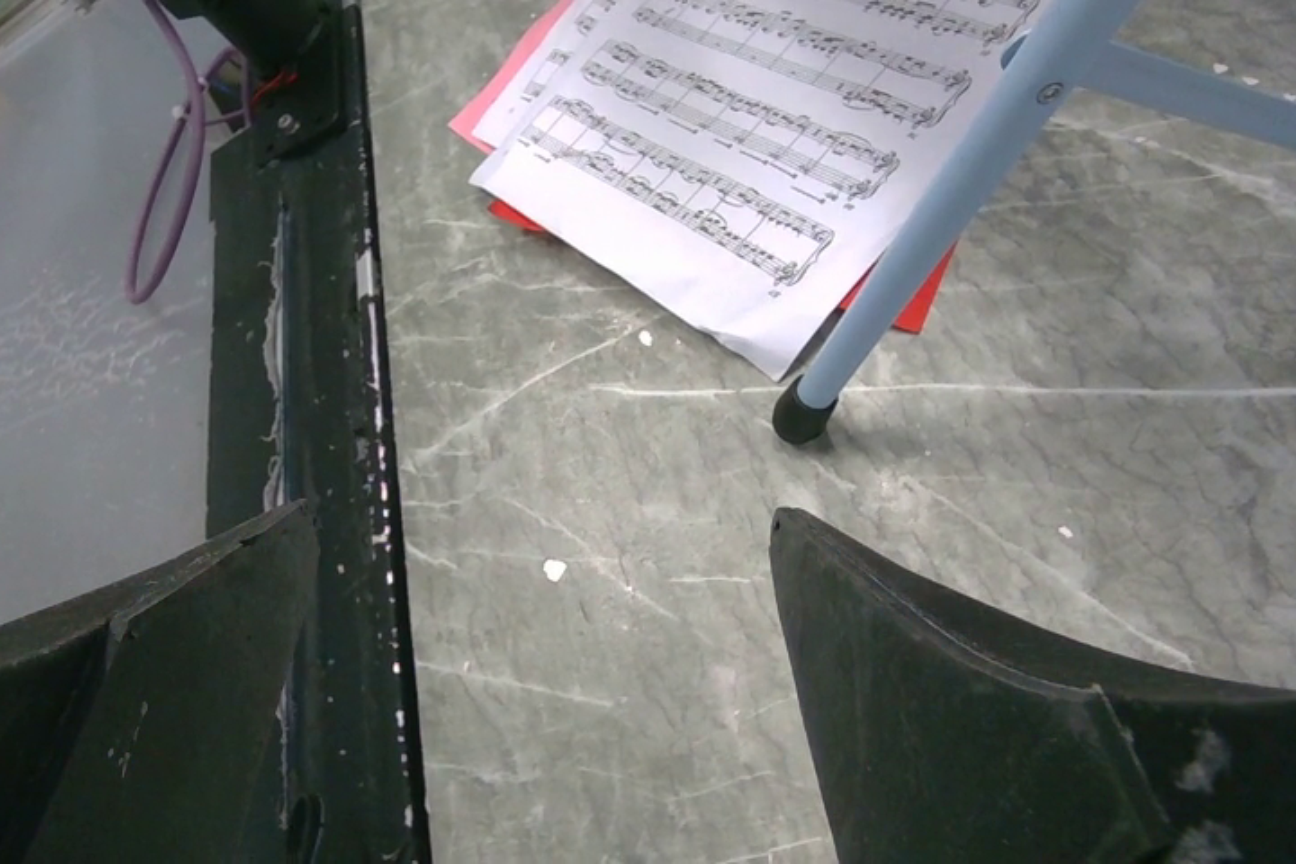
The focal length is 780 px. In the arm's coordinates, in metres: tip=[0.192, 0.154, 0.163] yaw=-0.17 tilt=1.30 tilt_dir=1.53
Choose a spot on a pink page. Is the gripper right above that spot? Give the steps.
Pink page: pixel (470, 116)
Spot straight below the gripper: (740, 634)
Error right in the picture: about -0.128 m
Error up in the picture: about 0.295 m
Picture right, in the arm's axes = (cos(yaw), sin(yaw)) = (cos(-0.17), sin(-0.17)) = (0.986, -0.169)
Picture up, in the arm's axes = (-sin(yaw), cos(yaw)) = (0.169, 0.986)
Move = error right * picture right + error up * picture up = -0.128 * (0.986, -0.169) + 0.295 * (0.169, 0.986) = (-0.076, 0.313) m
Target = tip + move = (0.192, 0.154) + (-0.076, 0.313) = (0.116, 0.467) m
Distance to move = sqrt((-0.076)^2 + 0.313^2) = 0.322 m
Lined up (within 0.02 m)? 0.322 >= 0.02, so no
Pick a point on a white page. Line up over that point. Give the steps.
White page: pixel (740, 130)
Spot straight below the gripper: (740, 634)
Error right in the picture: about 0.021 m
Error up in the picture: about 0.220 m
Picture right, in the arm's axes = (cos(yaw), sin(yaw)) = (cos(-0.17), sin(-0.17)) = (0.986, -0.169)
Picture up, in the arm's axes = (-sin(yaw), cos(yaw)) = (0.169, 0.986)
Move = error right * picture right + error up * picture up = 0.021 * (0.986, -0.169) + 0.220 * (0.169, 0.986) = (0.058, 0.213) m
Target = tip + move = (0.192, 0.154) + (0.058, 0.213) = (0.250, 0.367) m
Distance to move = sqrt(0.058^2 + 0.213^2) = 0.221 m
Lined up before the move (within 0.02 m)? 0.221 >= 0.02, so no
